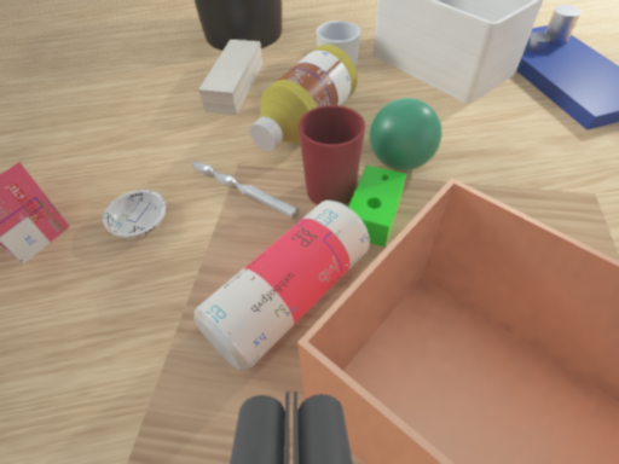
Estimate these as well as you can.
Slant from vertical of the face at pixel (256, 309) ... 61 deg
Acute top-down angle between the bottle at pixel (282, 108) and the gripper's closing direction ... 56 deg
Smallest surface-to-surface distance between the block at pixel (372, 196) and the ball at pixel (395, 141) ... 13 mm
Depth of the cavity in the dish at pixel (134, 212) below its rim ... 10 mm
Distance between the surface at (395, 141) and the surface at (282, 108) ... 112 mm
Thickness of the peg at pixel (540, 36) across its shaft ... 24 mm
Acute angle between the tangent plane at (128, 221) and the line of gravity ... 90 deg
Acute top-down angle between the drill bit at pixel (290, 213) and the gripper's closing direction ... 36 deg
